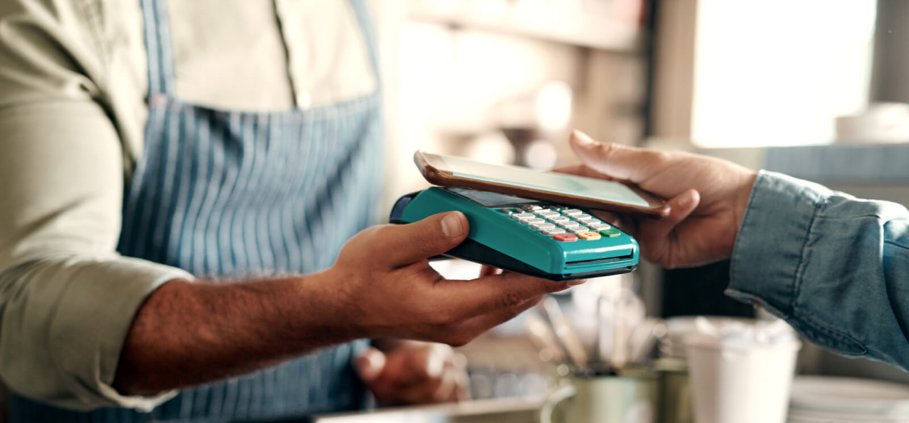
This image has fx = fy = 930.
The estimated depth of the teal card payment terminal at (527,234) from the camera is 20 inches.
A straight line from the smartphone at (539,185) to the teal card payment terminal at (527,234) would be 2 inches long.
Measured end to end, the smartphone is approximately 6 inches.
